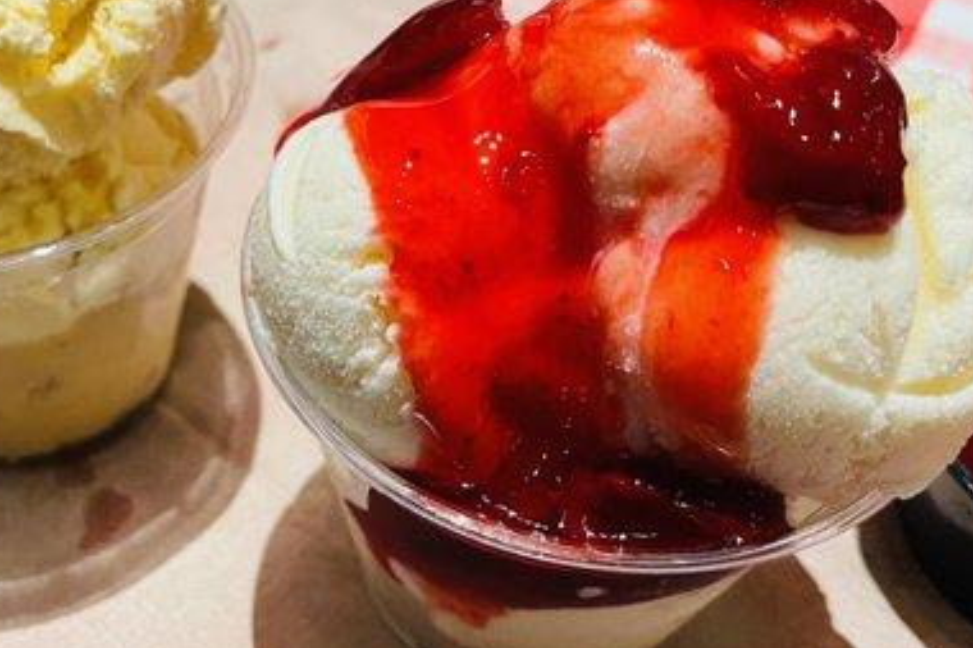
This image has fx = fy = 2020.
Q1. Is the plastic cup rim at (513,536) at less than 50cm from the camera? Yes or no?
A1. Yes

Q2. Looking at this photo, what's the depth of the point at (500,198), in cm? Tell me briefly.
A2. Seen from the camera, the point at (500,198) lies at a depth of 28cm.

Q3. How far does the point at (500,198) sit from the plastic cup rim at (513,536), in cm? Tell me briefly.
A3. The distance of the plastic cup rim at (513,536) from the point at (500,198) is about 5cm.

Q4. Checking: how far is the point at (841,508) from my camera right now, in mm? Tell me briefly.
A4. The distance from the camera to the point at (841,508) is 282mm.

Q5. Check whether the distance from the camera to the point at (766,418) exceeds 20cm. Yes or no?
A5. Yes

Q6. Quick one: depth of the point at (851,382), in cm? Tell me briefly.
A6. From the lens, the point at (851,382) is about 27cm away.

